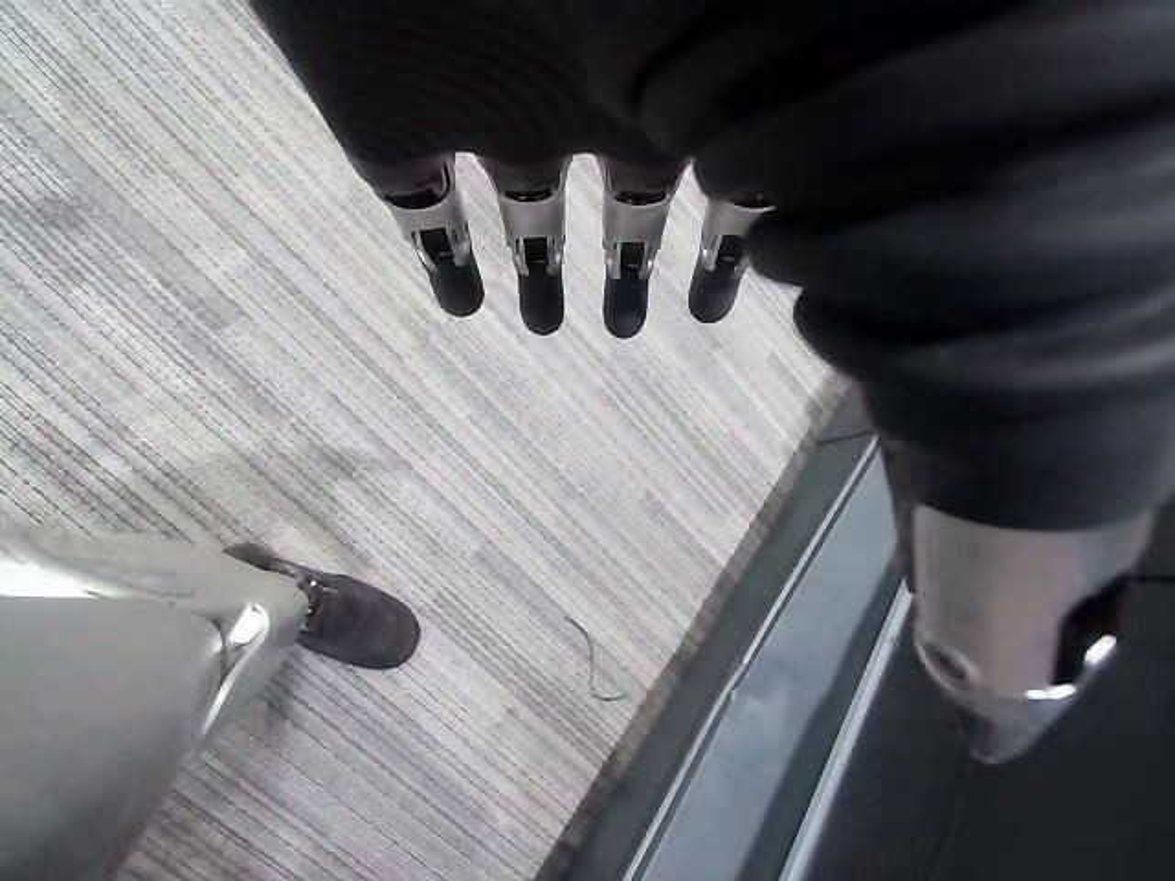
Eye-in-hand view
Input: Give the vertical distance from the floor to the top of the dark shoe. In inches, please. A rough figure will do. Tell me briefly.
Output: It reaches 2 inches.
